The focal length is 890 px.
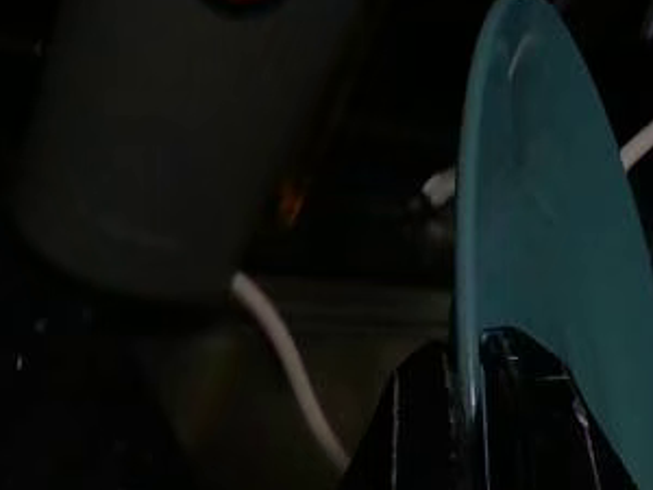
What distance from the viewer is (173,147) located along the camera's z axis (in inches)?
14.39

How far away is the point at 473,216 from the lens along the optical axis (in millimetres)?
114

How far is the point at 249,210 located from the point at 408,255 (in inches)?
7.63

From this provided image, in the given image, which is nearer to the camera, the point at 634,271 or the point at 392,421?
the point at 392,421

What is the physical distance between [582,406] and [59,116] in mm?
325

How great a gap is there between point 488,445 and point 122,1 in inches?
11.61

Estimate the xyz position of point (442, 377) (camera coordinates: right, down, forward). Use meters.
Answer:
(0.012, 0.014, 0.091)

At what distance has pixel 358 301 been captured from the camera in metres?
0.53

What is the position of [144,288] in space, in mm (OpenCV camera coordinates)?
(-80, 19, 401)

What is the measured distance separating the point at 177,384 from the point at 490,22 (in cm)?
32.0

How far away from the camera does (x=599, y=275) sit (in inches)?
8.66

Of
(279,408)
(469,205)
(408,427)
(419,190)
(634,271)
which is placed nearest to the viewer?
(408,427)

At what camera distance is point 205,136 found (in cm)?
36.6

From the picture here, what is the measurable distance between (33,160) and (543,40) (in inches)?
10.35

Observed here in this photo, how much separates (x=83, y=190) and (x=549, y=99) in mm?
235

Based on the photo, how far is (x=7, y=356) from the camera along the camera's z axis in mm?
335

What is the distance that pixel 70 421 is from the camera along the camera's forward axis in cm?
31.8

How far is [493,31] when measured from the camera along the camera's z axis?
156mm

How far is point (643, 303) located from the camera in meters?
0.23

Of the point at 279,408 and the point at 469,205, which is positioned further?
the point at 279,408

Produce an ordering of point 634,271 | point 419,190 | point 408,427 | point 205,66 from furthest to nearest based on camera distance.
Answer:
point 419,190 > point 205,66 > point 634,271 > point 408,427

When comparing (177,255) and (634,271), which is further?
(177,255)

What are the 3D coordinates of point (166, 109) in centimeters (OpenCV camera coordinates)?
(-6.2, -5.3, 35.7)
